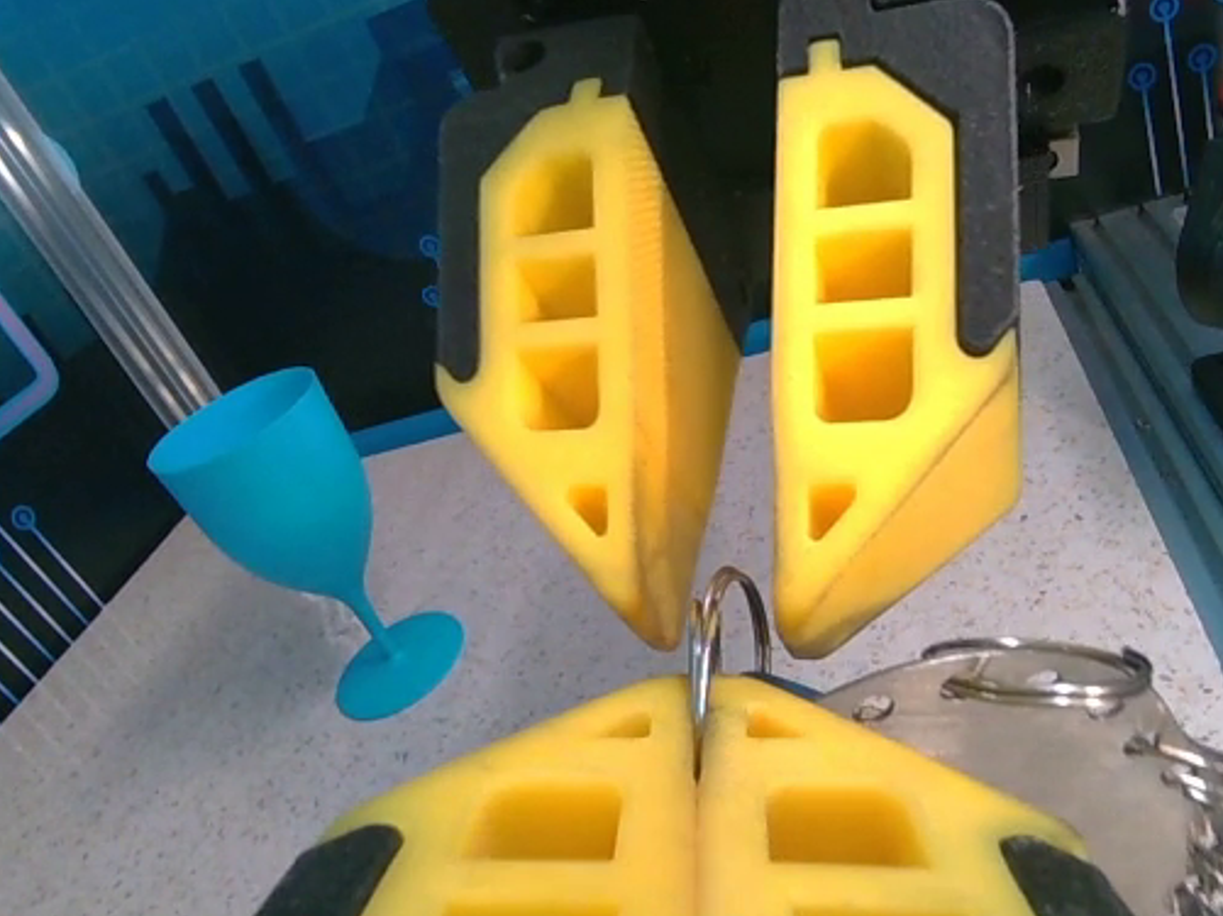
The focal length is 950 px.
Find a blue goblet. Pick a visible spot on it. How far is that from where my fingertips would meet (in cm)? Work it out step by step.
Where the fingertips would meet: at (698, 733), depth ≈ 9.3 cm
Blue goblet: at (264, 470), depth ≈ 41.3 cm
Forward = object depth − fingertip depth = 41.3 − 9.3 = 32.0 cm
Right of the fingertips ≈ -18.5 cm
Down from the fingertips ≈ 0.3 cm
Total distance = √(forward² + right² + down²) = √(32.0² + (-18.5)² + 0.3²) = 37.0 cm
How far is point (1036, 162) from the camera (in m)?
0.141
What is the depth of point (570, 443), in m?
0.107
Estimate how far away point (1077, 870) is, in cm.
6.0
